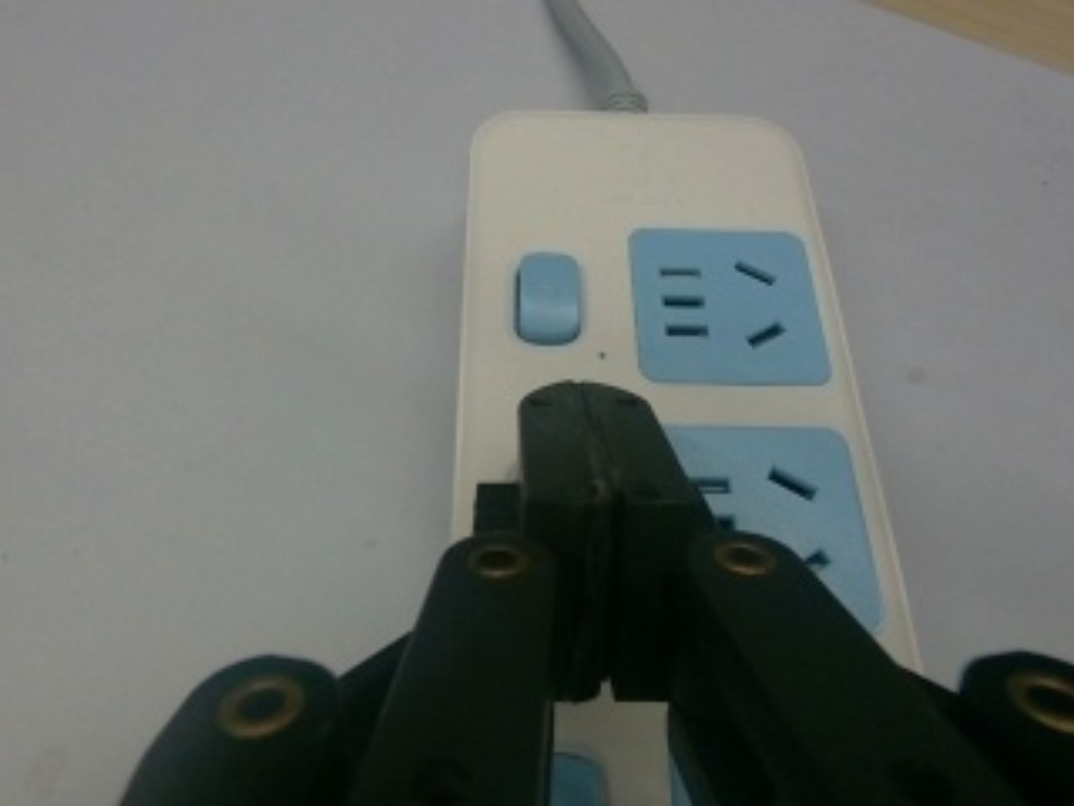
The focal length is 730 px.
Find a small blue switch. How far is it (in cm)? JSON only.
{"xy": [552, 280], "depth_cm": 13.3}
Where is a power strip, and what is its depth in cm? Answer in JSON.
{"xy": [649, 287], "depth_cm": 13.5}
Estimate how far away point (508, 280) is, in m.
0.137
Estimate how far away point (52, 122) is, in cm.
19.4
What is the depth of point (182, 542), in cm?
14.1
